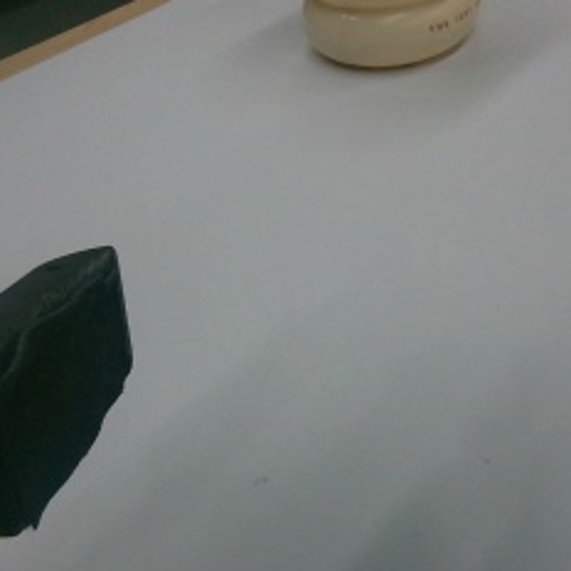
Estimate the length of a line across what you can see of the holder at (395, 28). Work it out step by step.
Actual size ≈ 9.0 cm
Edges: (308, 34), (468, 34)
Size in pixels = 468 - 308 = 160 px
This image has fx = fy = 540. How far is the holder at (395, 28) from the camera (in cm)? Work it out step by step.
Depth = focal length × actual size / size in pixels = 540 × 9.0 / 160 = 30.4 cm
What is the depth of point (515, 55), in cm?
30.0
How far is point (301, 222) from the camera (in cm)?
22.6
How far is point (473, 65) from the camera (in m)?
0.297
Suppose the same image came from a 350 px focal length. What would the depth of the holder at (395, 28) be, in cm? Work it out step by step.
Depth = focal length × actual size / size in pixels = 350 × 9.0 / 160 = 19.7 cm
